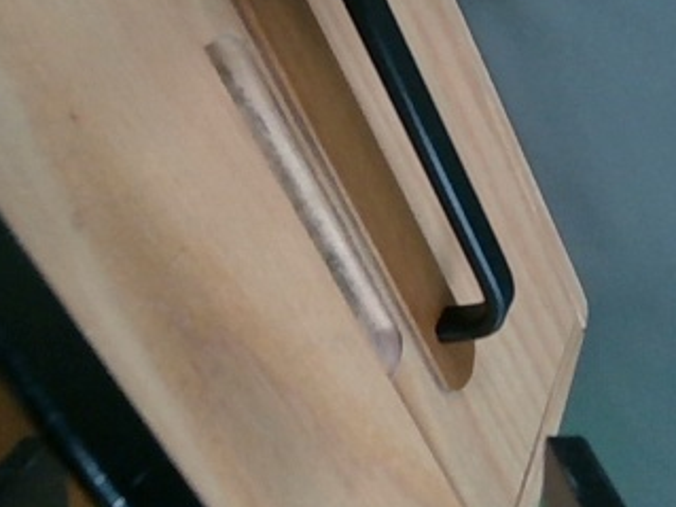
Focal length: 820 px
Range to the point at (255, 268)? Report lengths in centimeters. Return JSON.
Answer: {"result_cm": 21.8}
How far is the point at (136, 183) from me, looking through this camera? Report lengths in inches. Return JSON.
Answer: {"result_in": 7.4}
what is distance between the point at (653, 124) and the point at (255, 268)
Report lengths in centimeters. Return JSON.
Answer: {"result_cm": 21.7}
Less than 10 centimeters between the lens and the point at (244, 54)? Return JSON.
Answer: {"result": false}
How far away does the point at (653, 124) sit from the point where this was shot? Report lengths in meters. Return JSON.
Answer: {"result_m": 0.352}
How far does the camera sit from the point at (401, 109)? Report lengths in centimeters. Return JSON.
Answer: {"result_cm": 23.7}
